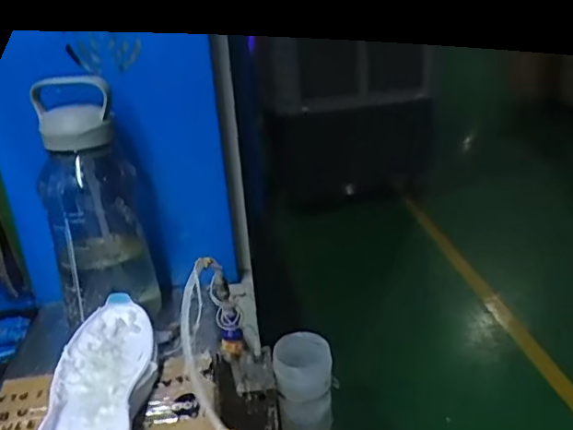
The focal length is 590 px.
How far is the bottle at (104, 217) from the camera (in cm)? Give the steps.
Edge pixels: (53, 76), (101, 305)
Actual span ~ 28.1 cm
Span in the image = sqrt((101 - 53)**2 + (305 - 76)**2) = 234 px
Distance = focal length * actual span / span in the image = 590 * 28.1 / 234 = 70.9 cm
